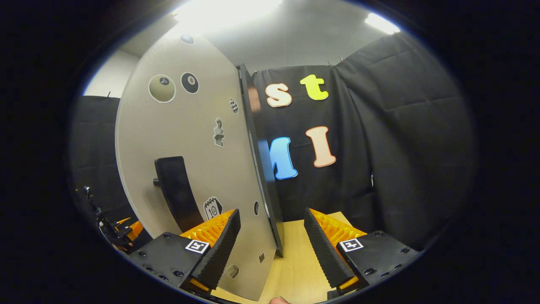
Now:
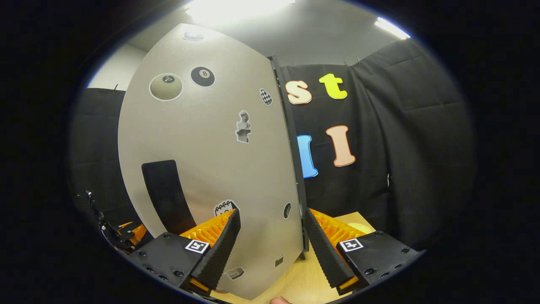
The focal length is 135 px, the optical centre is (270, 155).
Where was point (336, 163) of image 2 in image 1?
[315, 163]
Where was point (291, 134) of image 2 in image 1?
[253, 139]
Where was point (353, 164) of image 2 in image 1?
[334, 164]
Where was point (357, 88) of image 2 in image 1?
[339, 88]
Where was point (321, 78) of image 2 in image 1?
[302, 79]
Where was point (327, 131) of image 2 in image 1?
[307, 133]
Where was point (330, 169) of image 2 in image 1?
[310, 170]
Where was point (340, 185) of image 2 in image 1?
[321, 186]
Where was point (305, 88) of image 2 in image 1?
[285, 90]
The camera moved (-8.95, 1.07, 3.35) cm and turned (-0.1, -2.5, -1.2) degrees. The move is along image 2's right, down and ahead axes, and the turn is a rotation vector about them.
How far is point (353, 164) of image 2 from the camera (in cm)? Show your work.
In image 1: (334, 164)
Lens distortion: too large to triangulate
Depth ≈ 74.9 cm
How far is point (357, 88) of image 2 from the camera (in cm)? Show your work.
In image 1: (339, 88)
Lens distortion: too large to triangulate
Depth ≈ 71.9 cm
